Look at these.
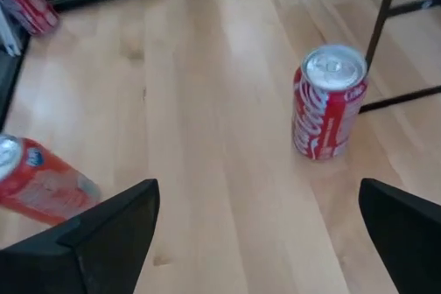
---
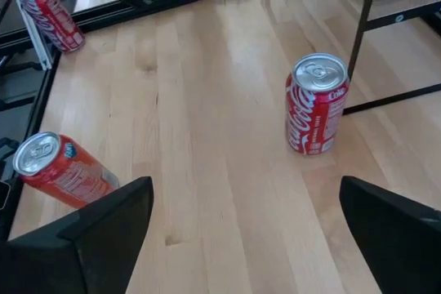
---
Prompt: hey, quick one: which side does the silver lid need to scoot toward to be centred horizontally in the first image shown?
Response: left

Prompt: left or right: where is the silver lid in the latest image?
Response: left

